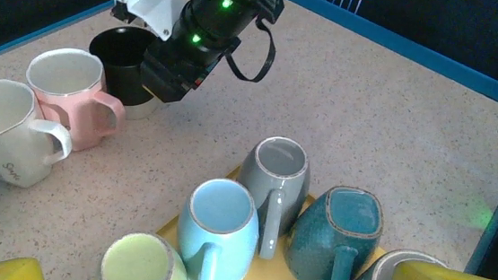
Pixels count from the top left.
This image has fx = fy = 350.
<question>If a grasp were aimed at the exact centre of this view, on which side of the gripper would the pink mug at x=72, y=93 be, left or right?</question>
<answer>left</answer>
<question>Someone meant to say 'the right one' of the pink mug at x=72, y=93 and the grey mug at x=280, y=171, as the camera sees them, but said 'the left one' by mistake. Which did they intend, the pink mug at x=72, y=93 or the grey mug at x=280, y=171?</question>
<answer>the grey mug</answer>
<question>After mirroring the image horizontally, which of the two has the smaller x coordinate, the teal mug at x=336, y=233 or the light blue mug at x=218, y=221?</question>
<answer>the teal mug</answer>
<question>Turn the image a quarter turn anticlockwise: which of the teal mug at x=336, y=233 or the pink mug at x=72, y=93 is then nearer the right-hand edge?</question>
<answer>the teal mug</answer>
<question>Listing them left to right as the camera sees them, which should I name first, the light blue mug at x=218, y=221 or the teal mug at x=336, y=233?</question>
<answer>the light blue mug</answer>
